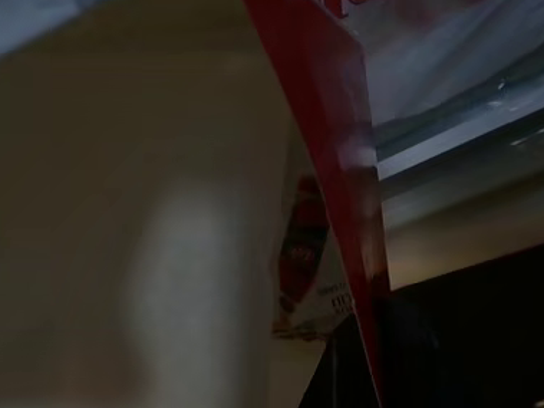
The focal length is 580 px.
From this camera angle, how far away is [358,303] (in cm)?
8.4

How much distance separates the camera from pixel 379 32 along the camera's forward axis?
0.29 meters

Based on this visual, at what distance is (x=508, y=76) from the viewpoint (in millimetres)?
304

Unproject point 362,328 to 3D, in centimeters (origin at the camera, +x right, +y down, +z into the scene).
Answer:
(1.3, 1.8, 8.2)

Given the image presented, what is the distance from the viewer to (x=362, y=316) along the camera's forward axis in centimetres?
8.3

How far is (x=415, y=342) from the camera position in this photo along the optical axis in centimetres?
8.1

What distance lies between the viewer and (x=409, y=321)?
85 mm

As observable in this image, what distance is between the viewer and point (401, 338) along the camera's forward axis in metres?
0.08

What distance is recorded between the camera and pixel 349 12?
0.28m

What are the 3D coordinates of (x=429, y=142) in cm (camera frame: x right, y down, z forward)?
(9.2, -3.6, 33.5)

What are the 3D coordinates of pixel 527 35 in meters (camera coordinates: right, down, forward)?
(0.129, -0.085, 0.283)

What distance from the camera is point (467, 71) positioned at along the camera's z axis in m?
0.30
